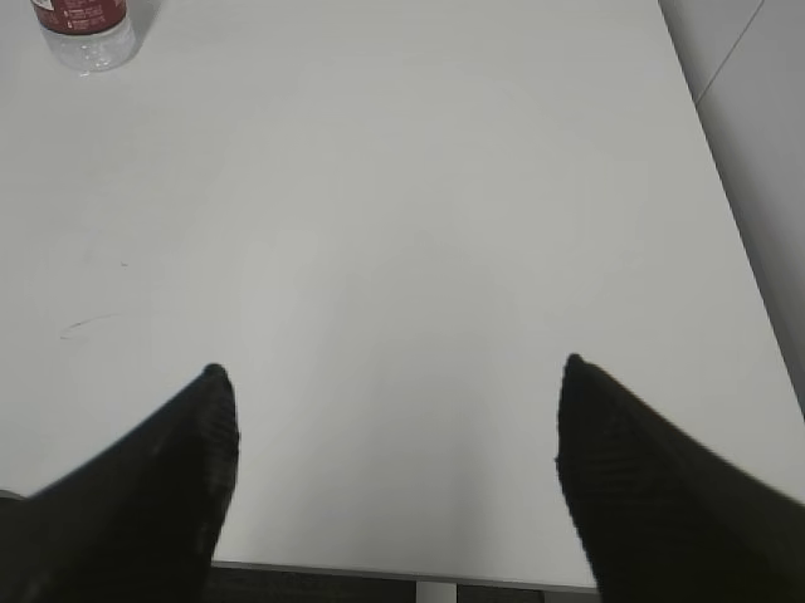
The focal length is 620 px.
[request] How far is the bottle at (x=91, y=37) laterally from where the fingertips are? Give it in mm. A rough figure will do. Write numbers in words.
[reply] Two hundred sixteen millimetres left
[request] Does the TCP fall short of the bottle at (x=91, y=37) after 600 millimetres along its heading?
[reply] No
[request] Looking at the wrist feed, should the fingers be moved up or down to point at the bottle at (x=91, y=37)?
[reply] Up
